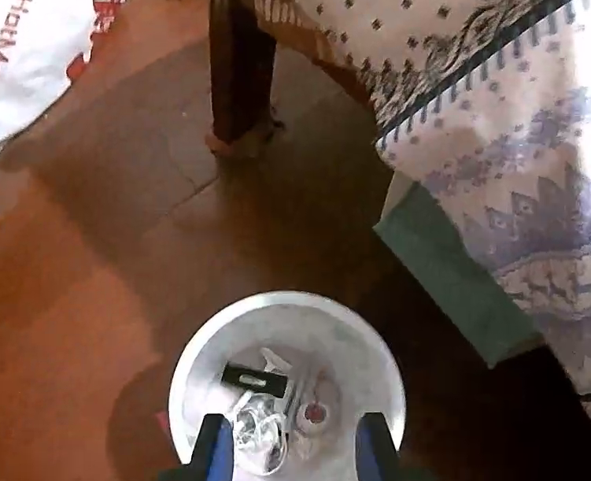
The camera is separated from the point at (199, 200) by six hundred fourteen millimetres.
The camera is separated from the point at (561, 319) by two hundred fifty-seven millimetres.
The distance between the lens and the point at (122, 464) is four hundred eighty-six millimetres.
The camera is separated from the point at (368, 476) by ninety-five millimetres.
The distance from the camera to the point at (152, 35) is seven hundred seven millimetres.
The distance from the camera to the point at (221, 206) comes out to six hundred fourteen millimetres.
